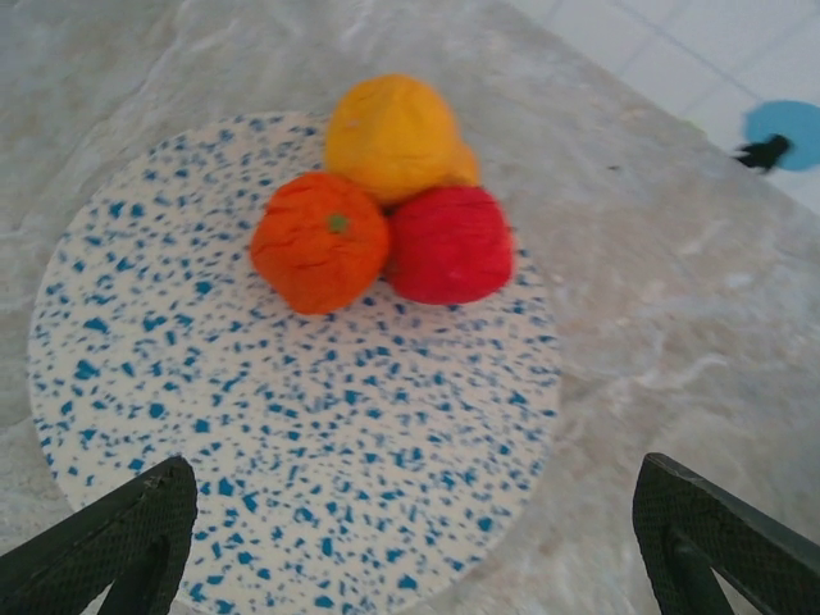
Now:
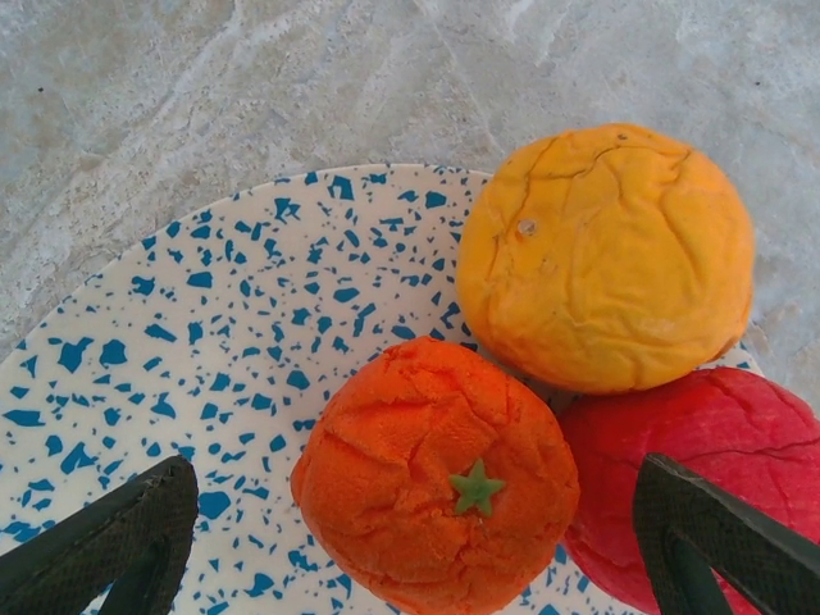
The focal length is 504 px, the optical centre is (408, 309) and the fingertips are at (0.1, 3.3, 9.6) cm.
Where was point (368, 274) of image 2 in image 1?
[277, 172]
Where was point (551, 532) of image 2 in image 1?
[375, 243]
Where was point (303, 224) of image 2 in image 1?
[237, 144]
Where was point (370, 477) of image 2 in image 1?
[288, 217]
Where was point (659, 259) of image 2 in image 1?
[407, 121]
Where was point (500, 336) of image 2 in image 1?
[346, 173]
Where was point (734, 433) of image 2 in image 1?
[453, 198]
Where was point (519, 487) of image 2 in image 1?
[358, 222]
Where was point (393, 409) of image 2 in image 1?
[295, 191]
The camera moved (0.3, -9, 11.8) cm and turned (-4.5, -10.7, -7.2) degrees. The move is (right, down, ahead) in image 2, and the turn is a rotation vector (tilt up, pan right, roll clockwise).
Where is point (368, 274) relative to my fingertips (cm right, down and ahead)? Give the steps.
In image 1: (277, 172)
Lens distortion: small
Corrected for the turn = (277, 172) rotated by (4.5, 10.7, 7.2) degrees = (392, 123)
Parallax in y = 123 − 274 = -151 px
Pixels from centre = 123 − 309 = -186 px
Depth = (focal length × move down − pixels from centre × move ahead) ÷ parallax = (504 × (-9) − (-186) × 11.8) ÷ (-151) = (-4536 − (-2194.8)) ÷ (-151) = -2341.2 ÷ (-151) = 15.5 cm
Right of the camera = (x − centre x) × depth ÷ focal length = (368 − 408) × 15.5 ÷ 504 = -1.2 cm
Down from the camera = (y − centre y) × depth ÷ focal length = (274 − 309) × 15.5 ÷ 504 = -1.1 cm
From the fingertips = (right, down, depth) − fingertips = (-1.2, -1.1, 15.5) − (0.1, 3.3, 9.6) = (-1.3, -4.4, 5.9) cm
If I closed now, would that point be between the fingertips? no
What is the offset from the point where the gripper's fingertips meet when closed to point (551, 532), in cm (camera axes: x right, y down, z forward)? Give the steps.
In image 1: (375, 243)
Lens distortion: small
Corrected for the turn = (375, 243) rotated by (4.5, 10.7, 7.2) degrees = (481, 204)
Parallax in y = 204 − 532 = -328 px
Pixels from centre = 204 − 309 = -105 px
Depth = (focal length × move down − pixels from centre × move ahead) ÷ parallax = (504 × (-9) − (-105) × 11.8) ÷ (-328) = (-4536 − (-1239)) ÷ (-328) = -3297 ÷ (-328) = 10.1 cm
Right of the camera = (x − centre x) × depth ÷ focal length = (551 − 408) × 10.1 ÷ 504 = 2.9 cm
Down from the camera = (y − centre y) × depth ÷ focal length = (532 − 309) × 10.1 ÷ 504 = 4.5 cm
From the fingertips = (right, down, depth) − fingertips = (2.9, 4.5, 10.1) − (0.1, 3.3, 9.6) = (2.8, 1.2, 0.5) cm
If I closed now, would that point be between the fingertips? maybe
